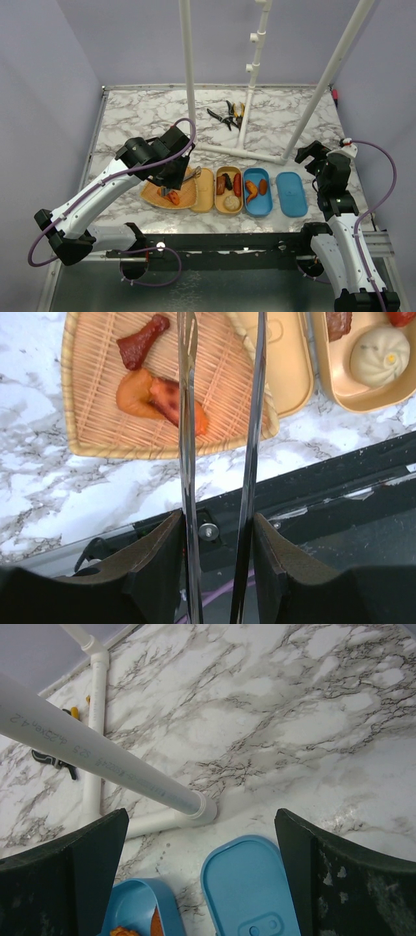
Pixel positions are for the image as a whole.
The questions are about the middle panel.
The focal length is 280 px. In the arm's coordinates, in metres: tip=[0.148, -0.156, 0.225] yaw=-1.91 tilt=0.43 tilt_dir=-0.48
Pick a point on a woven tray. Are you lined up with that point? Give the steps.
Woven tray: pixel (93, 422)
Where the gripper would land: (213, 429)
Error right in the image ≈ -0.132 m
Error up in the image ≈ 0.010 m
Image right, in the arm's axes = (cos(yaw), sin(yaw)) = (cos(-1.91), sin(-1.91)) = (-0.333, -0.943)
Image up, in the arm's axes = (-sin(yaw), cos(yaw)) = (0.943, -0.333)
Move = error right × image right + error up × image up = -0.132 × (-0.333, -0.943) + 0.010 × (0.943, -0.333) = (0.053, 0.121) m
Goal = tip + move = (0.148, -0.156) + (0.053, 0.121) = (0.201, -0.035) m
Distance to move = √(0.053² + 0.121²) = 0.132 m
Lined up (within 0.02 m)? 0.132 ≥ 0.02, so no
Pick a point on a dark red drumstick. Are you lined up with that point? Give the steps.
Dark red drumstick: pixel (143, 340)
Where the gripper would land: (213, 429)
Error right in the image ≈ -0.067 m
Error up in the image ≈ 0.091 m
Image right, in the arm's axes = (cos(yaw), sin(yaw)) = (cos(-1.91), sin(-1.91)) = (-0.333, -0.943)
Image up, in the arm's axes = (-sin(yaw), cos(yaw)) = (0.943, -0.333)
Move = error right × image right + error up × image up = -0.067 × (-0.333, -0.943) + 0.091 × (0.943, -0.333) = (0.108, 0.033) m
Goal = tip + move = (0.148, -0.156) + (0.108, 0.033) = (0.256, -0.123) m
Distance to move = √(0.108² + 0.033²) = 0.113 m
Lined up (within 0.02 m)? 0.113 ≥ 0.02, so no
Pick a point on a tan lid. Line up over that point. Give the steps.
Tan lid: pixel (285, 358)
Where the gripper would land: (213, 429)
Error right in the image ≈ 0.081 m
Error up in the image ≈ 0.073 m
Image right, in the arm's axes = (cos(yaw), sin(yaw)) = (cos(-1.91), sin(-1.91)) = (-0.333, -0.943)
Image up, in the arm's axes = (-sin(yaw), cos(yaw)) = (0.943, -0.333)
Move = error right × image right + error up × image up = 0.081 × (-0.333, -0.943) + 0.073 × (0.943, -0.333) = (0.042, -0.101) m
Goal = tip + move = (0.148, -0.156) + (0.042, -0.101) = (0.190, -0.257) m
Distance to move = √(0.042² + (-0.101)²) = 0.109 m
Already lined up (within 0.02 m)? 0.109 ≥ 0.02, so no
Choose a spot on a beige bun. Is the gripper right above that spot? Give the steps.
Beige bun: pixel (380, 352)
Where the gripper would land: (213, 429)
Error right in the image ≈ 0.170 m
Error up in the image ≈ 0.080 m
Image right, in the arm's axes = (cos(yaw), sin(yaw)) = (cos(-1.91), sin(-1.91)) = (-0.333, -0.943)
Image up, in the arm's axes = (-sin(yaw), cos(yaw)) = (0.943, -0.333)
Move = error right × image right + error up × image up = 0.170 × (-0.333, -0.943) + 0.080 × (0.943, -0.333) = (0.019, -0.187) m
Goal = tip + move = (0.148, -0.156) + (0.019, -0.187) = (0.167, -0.343) m
Distance to move = √(0.019² + (-0.187)²) = 0.188 m
Lined up (within 0.02 m)? 0.188 ≥ 0.02, so no
